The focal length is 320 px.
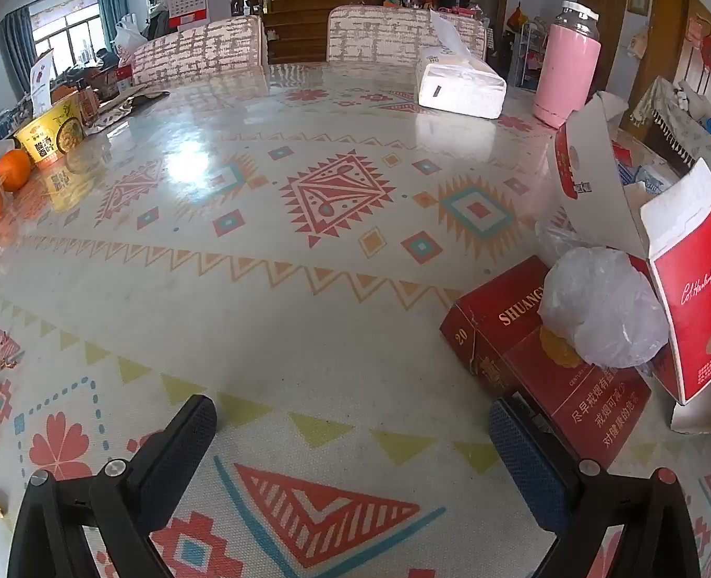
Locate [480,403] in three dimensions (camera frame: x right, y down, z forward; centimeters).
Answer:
(5.0, 4.5, 11.5)

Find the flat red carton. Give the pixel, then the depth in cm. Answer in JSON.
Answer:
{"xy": [522, 324], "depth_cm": 10.9}

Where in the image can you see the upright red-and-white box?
(695, 292)

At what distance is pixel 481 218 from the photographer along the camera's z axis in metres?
0.19

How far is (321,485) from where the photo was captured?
0.315 ft

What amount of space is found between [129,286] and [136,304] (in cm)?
1.8

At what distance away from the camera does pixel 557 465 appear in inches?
2.45

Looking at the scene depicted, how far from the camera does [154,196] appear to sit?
209 millimetres

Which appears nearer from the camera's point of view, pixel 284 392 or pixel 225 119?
pixel 284 392

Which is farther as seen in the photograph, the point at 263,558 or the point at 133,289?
the point at 133,289

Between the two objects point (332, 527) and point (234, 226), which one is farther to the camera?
point (234, 226)

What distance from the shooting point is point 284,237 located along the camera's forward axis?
6.83 inches

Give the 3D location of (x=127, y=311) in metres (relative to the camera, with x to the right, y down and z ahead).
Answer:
(-0.123, 0.010, 0.141)

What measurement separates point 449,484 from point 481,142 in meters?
0.28

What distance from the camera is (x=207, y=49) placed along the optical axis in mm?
523

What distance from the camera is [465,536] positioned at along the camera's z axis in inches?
3.24

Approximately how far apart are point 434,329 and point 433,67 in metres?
0.29

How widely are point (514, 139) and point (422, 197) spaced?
0.17 metres

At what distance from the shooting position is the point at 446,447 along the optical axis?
0.342 feet
